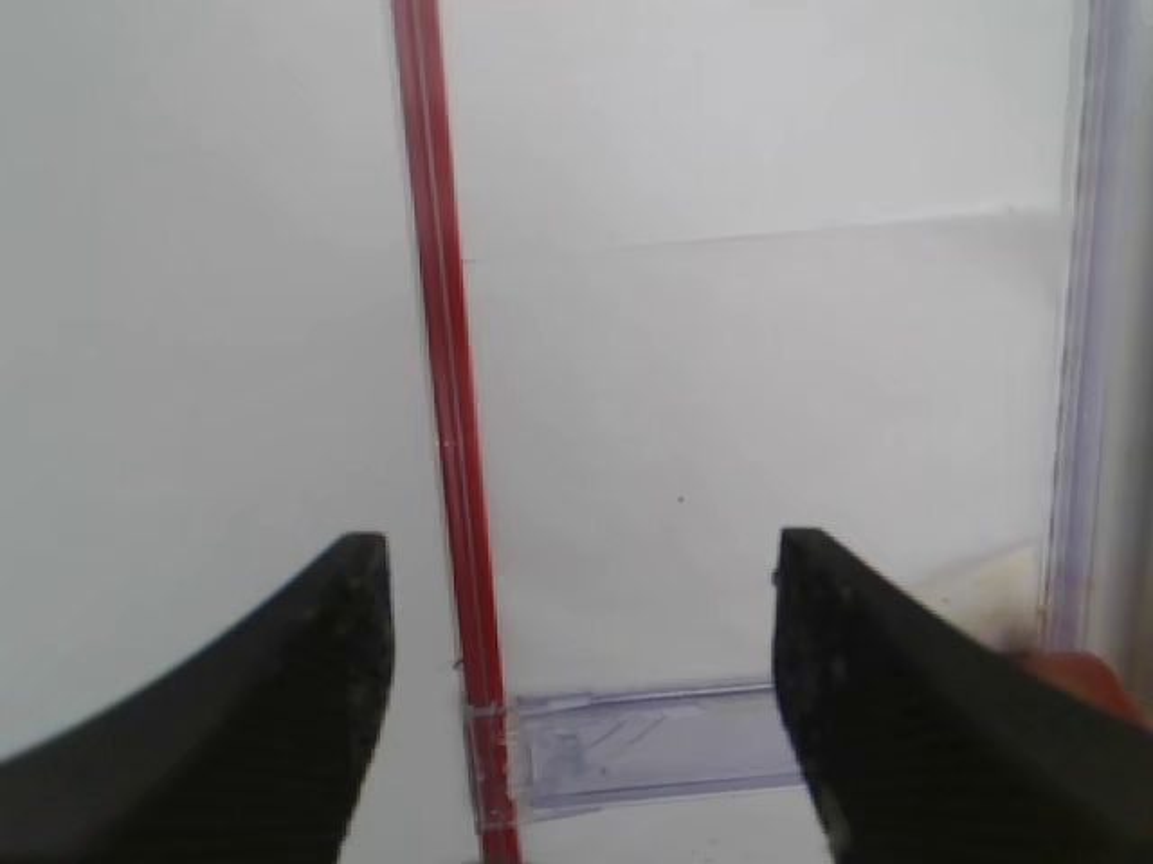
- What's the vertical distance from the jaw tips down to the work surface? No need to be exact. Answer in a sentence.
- The drop is 113 mm.
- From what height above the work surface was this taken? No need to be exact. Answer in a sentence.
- The camera is at 222 mm.
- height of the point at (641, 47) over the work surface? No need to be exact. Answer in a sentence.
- It's 0 mm up.
